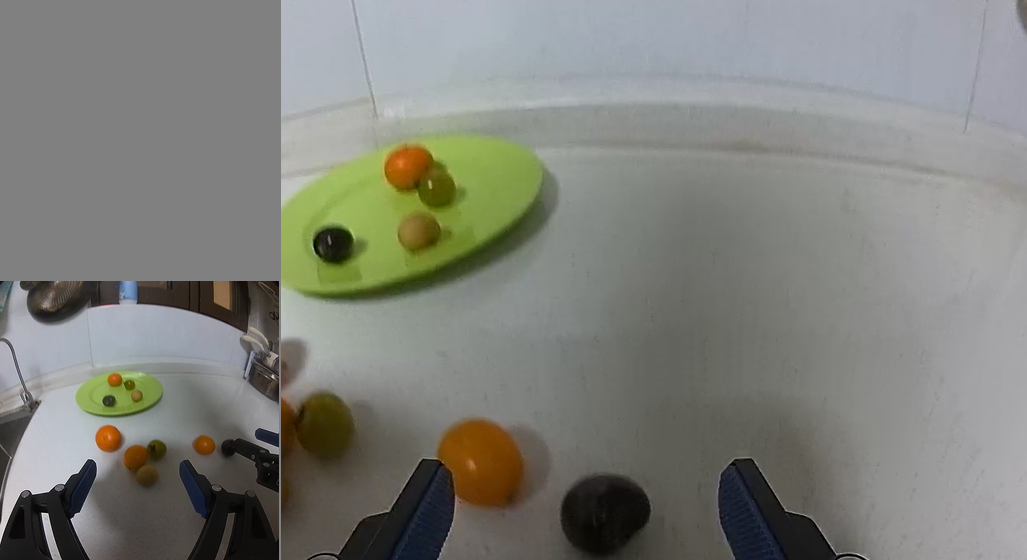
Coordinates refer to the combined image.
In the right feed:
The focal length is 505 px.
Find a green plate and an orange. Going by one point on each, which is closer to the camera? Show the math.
Green plate: pixel (498, 210), depth ≈ 32.7 cm
Orange: pixel (481, 462), depth ≈ 17.3 cm
Depths: 17.3 < 32.7
Closer: orange
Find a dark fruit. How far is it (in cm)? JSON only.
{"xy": [605, 513], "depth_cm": 15.7}
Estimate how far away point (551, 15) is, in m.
0.362
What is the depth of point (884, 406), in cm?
20.8
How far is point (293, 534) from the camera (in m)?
0.175
